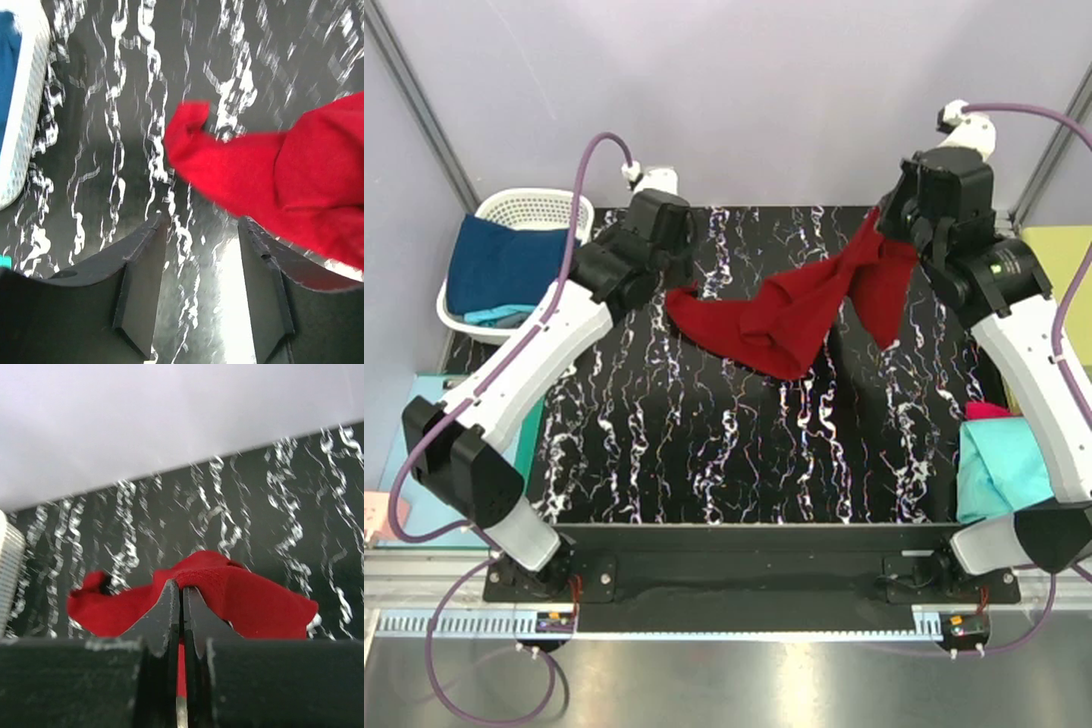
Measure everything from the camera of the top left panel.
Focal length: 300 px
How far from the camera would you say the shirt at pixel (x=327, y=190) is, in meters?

approximately 0.352m

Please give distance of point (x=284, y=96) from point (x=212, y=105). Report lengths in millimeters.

approximately 108mm

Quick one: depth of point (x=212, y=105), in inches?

approximately 16.8in

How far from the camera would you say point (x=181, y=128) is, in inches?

approximately 15.3in

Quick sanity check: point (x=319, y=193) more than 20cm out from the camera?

yep

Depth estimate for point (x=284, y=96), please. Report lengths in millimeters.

approximately 425mm

